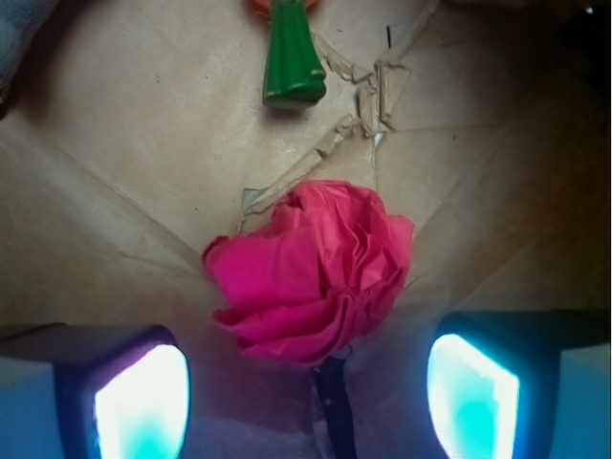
Estimate the distance between the camera and the surface at column 418, row 27.
1. 16.7 inches
2. 32.1 inches
3. 4.5 inches
4. 8.7 inches
Answer:
3. 4.5 inches
Is the surface at column 47, row 119 out past 2 inches from the camera?
1. No
2. Yes
Answer:
2. Yes
How much depth separates the surface at column 281, row 14 from the surface at column 417, row 61?
1. 1.1 inches
2. 0.5 inches
Answer:
1. 1.1 inches
depth check: the surface at column 560, row 154 vs the surface at column 19, row 93, which is farther
1. the surface at column 560, row 154
2. the surface at column 19, row 93
Answer:
1. the surface at column 560, row 154
Compute the depth of the brown paper sheet seen at column 123, row 173 in camera coordinates.
1. 2.9 inches
2. 6.5 inches
3. 4.3 inches
Answer:
3. 4.3 inches
What's the depth of the surface at column 101, row 243 in this frame?
1. 4.5 inches
2. 16.9 inches
3. 10.8 inches
4. 7.0 inches
Answer:
1. 4.5 inches
what's the real distance the brown paper sheet seen at column 123, row 173 to the surface at column 47, row 119
1. 2.6 inches
2. 1.3 inches
Answer:
2. 1.3 inches
